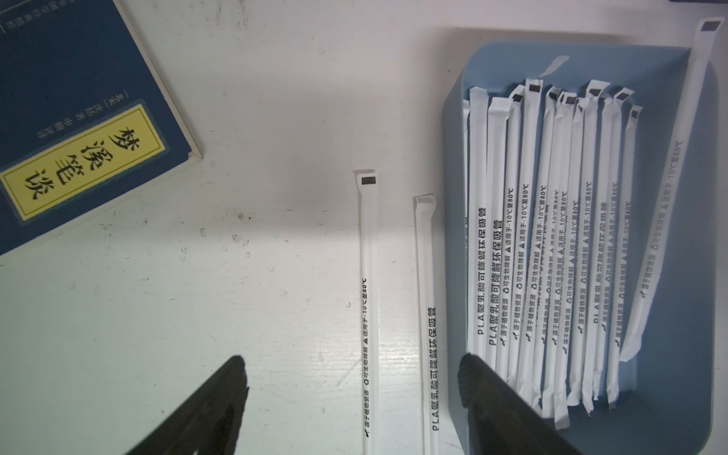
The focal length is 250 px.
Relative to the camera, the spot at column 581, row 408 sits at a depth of 208 mm.
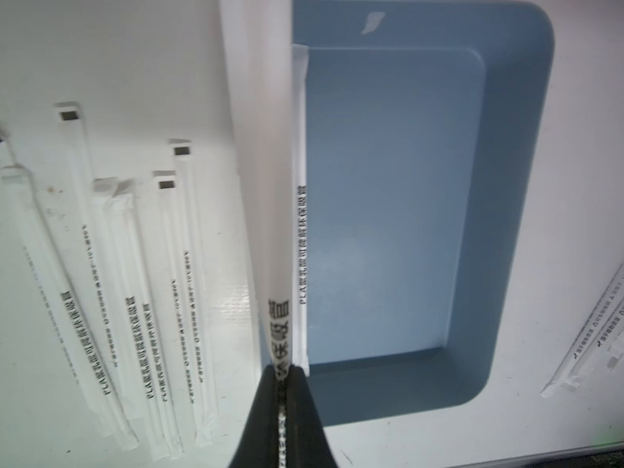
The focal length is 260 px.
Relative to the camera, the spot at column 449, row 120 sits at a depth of 204 mm.
